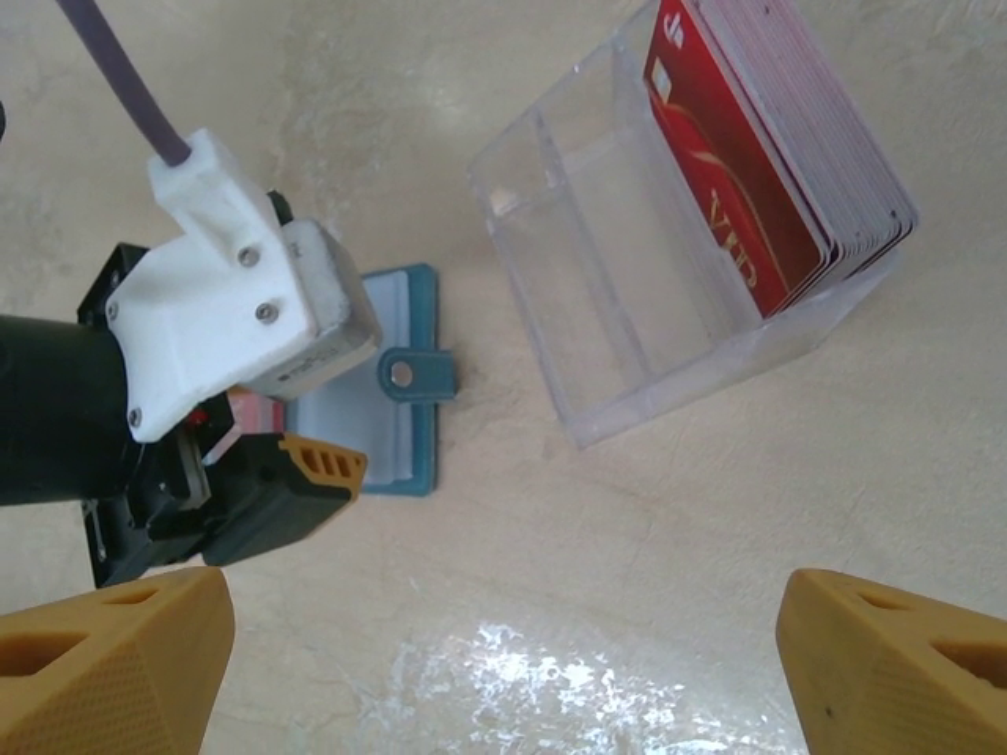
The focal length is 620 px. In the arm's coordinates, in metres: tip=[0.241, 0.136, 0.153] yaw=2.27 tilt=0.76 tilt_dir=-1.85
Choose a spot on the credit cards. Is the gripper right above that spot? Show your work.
Credit cards: pixel (756, 158)
Going straight down, the gripper lands at: (698, 519)
Offset right in the image: about 0.033 m
Offset up in the image: about 0.092 m
Image right, in the arm's axes = (cos(yaw), sin(yaw)) = (cos(2.27), sin(2.27)) = (-0.644, 0.765)
Image up, in the arm's axes = (-sin(yaw), cos(yaw)) = (-0.765, -0.644)
Move = offset right * image right + offset up * image up = 0.033 * (-0.644, 0.765) + 0.092 * (-0.765, -0.644) = (-0.092, -0.034) m
Target = tip + move = (0.241, 0.136) + (-0.092, -0.034) = (0.149, 0.102) m
Length of the move = sqrt((-0.092)^2 + (-0.034)^2) = 0.098 m
Lined up (within 0.02 m)? 0.098 >= 0.02, so no
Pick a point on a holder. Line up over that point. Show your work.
Holder: pixel (394, 425)
Going straight down, the gripper lands at: (698, 519)
Offset right in the image: about -0.130 m
Offset up in the image: about 0.036 m
Image right, in the arm's axes = (cos(yaw), sin(yaw)) = (cos(2.27), sin(2.27)) = (-0.644, 0.765)
Image up, in the arm's axes = (-sin(yaw), cos(yaw)) = (-0.765, -0.644)
Move = offset right * image right + offset up * image up = -0.130 * (-0.644, 0.765) + 0.036 * (-0.765, -0.644) = (0.056, -0.123) m
Target = tip + move = (0.241, 0.136) + (0.056, -0.123) = (0.297, 0.013) m
Length of the move = sqrt(0.056^2 + (-0.123)^2) = 0.135 m
Already lined up (within 0.02 m)? 0.135 >= 0.02, so no
